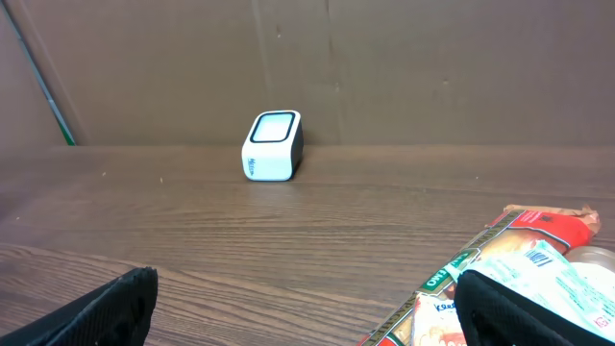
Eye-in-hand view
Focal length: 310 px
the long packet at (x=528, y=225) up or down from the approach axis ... down
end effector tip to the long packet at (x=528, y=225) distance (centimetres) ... 30.1
